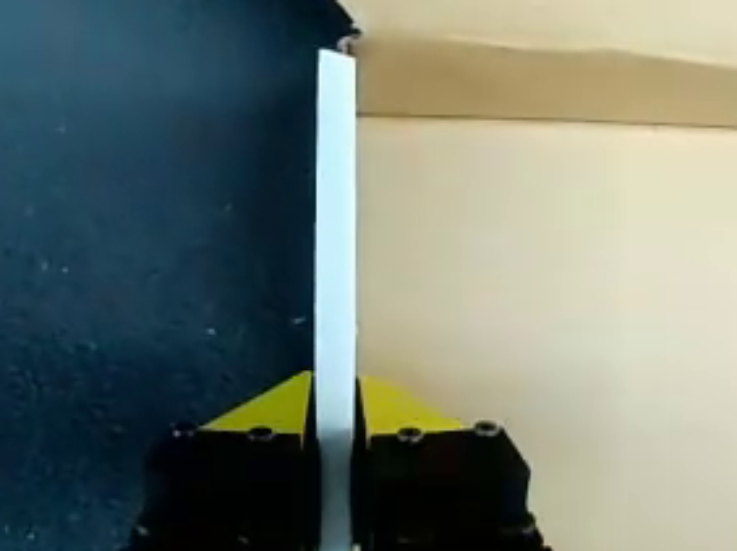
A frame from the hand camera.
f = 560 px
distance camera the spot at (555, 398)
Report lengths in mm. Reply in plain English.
The depth of the spot at (555, 398) is 117 mm.
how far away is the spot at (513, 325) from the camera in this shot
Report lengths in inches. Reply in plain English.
Relative to the camera, the spot at (513, 325) sits at a depth of 4.5 in.
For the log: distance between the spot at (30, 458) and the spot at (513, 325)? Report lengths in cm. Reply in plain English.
The spot at (30, 458) and the spot at (513, 325) sit about 11.9 cm from each other.
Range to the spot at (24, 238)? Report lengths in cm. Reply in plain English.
Relative to the camera, the spot at (24, 238) sits at a depth of 11.2 cm.
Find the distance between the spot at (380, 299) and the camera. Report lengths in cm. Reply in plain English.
The distance from the camera to the spot at (380, 299) is 11.5 cm.
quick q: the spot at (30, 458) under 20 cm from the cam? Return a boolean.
True
